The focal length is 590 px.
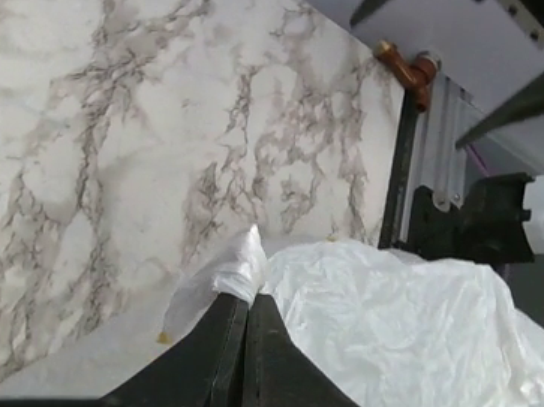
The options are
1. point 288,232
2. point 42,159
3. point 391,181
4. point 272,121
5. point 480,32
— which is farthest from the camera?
point 480,32

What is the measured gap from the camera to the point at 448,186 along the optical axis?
0.76m

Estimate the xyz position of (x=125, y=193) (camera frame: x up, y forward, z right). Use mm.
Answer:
(8, 514, -128)

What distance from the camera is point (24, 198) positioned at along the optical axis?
1.525ft

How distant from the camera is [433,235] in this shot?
675mm

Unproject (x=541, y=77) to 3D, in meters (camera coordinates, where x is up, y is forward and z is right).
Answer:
(0.067, 0.313, 0.143)

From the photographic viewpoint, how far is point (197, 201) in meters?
0.55

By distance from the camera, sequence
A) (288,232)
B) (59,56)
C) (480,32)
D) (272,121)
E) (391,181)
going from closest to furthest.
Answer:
1. (59,56)
2. (288,232)
3. (272,121)
4. (391,181)
5. (480,32)

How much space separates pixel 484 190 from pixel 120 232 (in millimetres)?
365

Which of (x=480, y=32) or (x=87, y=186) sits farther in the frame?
(x=480, y=32)

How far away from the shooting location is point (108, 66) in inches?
21.97

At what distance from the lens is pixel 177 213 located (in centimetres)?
53.4

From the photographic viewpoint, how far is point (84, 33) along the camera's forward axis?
55.8 centimetres

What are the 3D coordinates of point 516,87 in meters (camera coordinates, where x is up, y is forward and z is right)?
(0.163, 0.833, 0.344)

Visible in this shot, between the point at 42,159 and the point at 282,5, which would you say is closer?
the point at 42,159

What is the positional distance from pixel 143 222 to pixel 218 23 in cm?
26.6

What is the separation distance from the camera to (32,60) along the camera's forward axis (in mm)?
518

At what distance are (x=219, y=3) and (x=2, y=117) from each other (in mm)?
294

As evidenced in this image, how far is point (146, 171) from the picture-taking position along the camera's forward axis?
1.753ft

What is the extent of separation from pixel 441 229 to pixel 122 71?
388mm

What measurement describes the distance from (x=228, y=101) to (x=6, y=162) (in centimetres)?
23.8

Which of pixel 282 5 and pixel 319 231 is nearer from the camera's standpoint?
pixel 319 231

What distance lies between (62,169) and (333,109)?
33.7 cm
